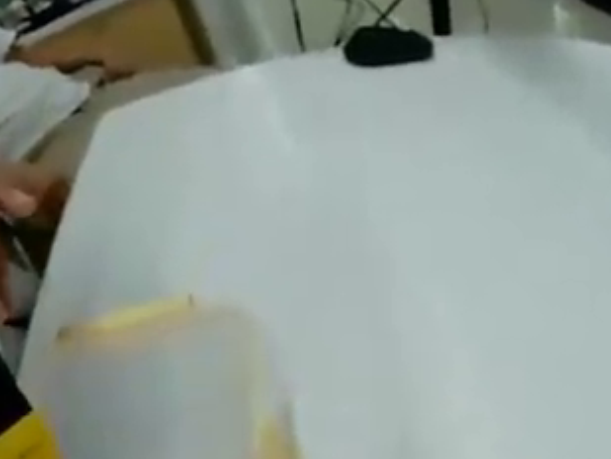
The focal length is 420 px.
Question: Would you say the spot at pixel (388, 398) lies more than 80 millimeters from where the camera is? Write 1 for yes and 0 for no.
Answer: 1

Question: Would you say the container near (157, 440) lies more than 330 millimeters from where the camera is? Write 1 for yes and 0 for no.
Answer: 0

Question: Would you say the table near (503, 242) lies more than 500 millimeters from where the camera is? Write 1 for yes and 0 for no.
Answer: 0

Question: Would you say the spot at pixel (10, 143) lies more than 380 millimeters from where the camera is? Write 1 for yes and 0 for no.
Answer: 1

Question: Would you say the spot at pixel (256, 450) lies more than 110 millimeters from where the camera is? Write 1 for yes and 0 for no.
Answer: 1

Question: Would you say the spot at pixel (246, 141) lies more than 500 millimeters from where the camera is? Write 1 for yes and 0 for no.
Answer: 0

